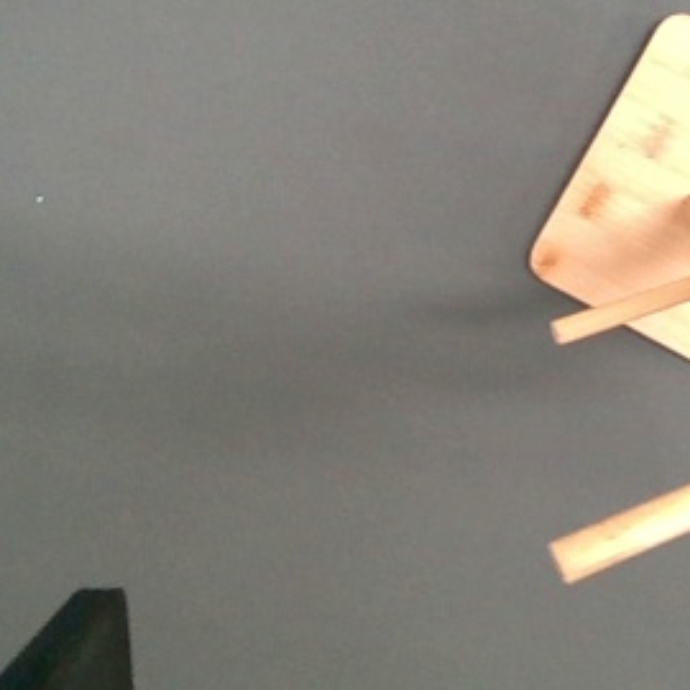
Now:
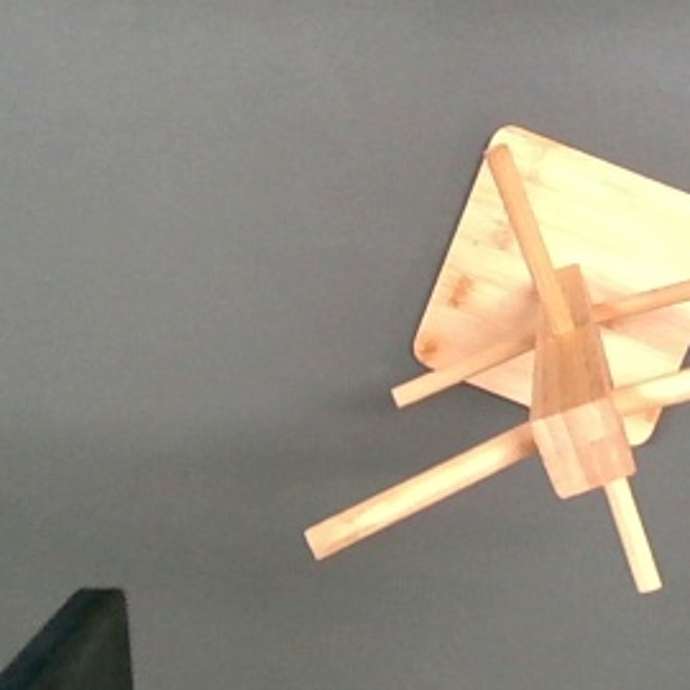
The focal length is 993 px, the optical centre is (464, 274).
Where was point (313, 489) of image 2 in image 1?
[391, 397]
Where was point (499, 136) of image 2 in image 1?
[670, 26]
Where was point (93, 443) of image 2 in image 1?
[145, 321]
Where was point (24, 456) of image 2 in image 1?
[64, 326]
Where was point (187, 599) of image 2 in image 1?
[236, 501]
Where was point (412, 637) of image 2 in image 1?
[481, 569]
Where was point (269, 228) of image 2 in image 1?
[378, 100]
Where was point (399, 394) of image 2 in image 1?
[561, 330]
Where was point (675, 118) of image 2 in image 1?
out of view
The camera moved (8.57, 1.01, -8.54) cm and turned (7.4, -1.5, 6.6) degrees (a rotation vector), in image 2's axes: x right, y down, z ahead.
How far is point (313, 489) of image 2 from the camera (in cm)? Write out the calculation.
Same point in image 1: (391, 397)
Lens distortion: small
Corrected for the turn = (391, 397) rotated by (-7.4, 1.5, -6.6) degrees = (438, 536)
Shift in x = 438 - 313 = 125 px
Pixels from centre = 438 - 464 = -26 px
Depth = (focal length · move right - pixels from centre · move ahead) / shift = (993 · 8.57 - (-26) · (-8.54)) / 125 = (8510.01 - 222.04) / 125 = 8287.97 / 125 = 66.3 cm
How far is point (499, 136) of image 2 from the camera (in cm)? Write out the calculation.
Same point in image 1: (670, 26)
Lens distortion: small
Corrected for the turn = (670, 26) rotated by (-7.4, 1.5, -6.6) degrees = (670, 135)
Shift in x = 670 - 499 = 171 px
Pixels from centre = 670 - 464 = 206 px
Depth = (focal length · move right - pixels from centre · move ahead) / shift = (993 · 8.57 - 206 · (-8.54)) / 171 = (8510.01 - (-1759.24)) / 171 = 10269.25 / 171 = 60.1 cm
